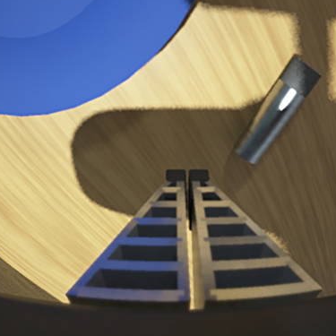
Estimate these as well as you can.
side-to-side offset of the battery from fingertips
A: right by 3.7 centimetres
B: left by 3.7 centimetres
A
